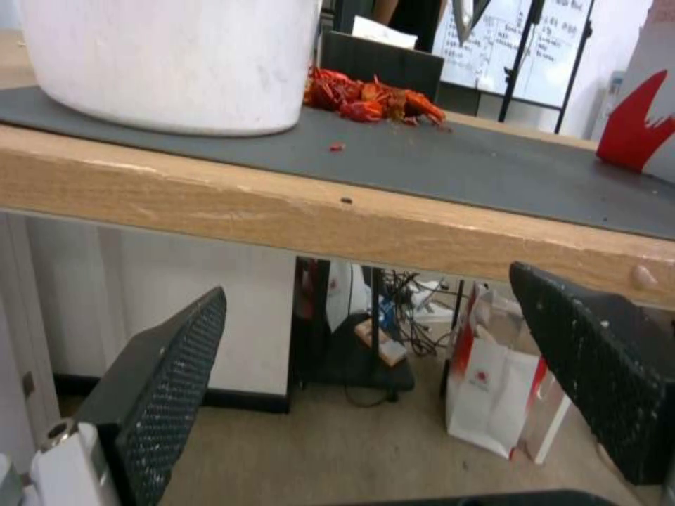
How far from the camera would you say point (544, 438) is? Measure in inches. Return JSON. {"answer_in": 42.0}
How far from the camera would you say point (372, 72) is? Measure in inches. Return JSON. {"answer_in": 24.6}
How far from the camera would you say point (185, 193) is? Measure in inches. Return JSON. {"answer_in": 6.2}
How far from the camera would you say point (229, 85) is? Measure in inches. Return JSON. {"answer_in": 8.1}
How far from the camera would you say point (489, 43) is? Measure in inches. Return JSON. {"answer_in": 94.1}
